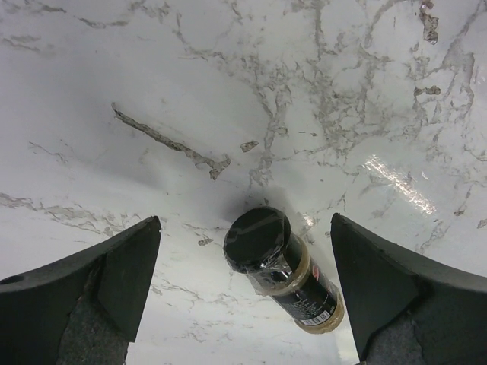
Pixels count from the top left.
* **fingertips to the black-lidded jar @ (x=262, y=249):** 1.7 cm
